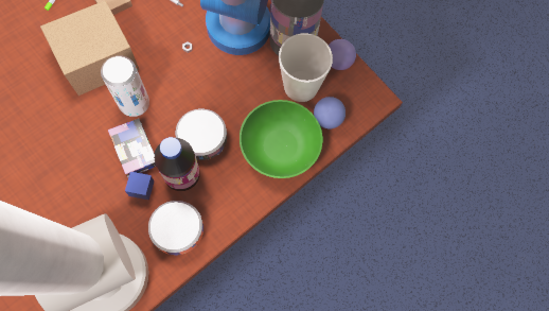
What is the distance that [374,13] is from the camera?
7.015ft

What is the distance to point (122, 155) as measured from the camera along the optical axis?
1042 millimetres

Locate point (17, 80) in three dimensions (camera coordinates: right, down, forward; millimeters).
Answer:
(-445, -131, 1102)

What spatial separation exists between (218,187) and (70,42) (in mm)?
339

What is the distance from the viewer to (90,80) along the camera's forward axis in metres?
1.068

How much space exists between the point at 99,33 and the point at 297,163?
396 mm

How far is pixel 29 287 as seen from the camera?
1.904 ft

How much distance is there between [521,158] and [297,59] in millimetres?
1217

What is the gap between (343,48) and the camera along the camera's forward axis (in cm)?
107.8

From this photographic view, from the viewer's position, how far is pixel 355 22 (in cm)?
212.4

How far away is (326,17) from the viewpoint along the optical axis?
6.977ft

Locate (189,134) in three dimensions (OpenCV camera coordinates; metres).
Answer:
(-0.143, -0.036, 1.043)

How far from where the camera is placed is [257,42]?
1.104 meters

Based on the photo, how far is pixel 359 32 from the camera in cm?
211.2

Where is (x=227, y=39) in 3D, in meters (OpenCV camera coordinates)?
(-0.084, -0.208, 1.100)
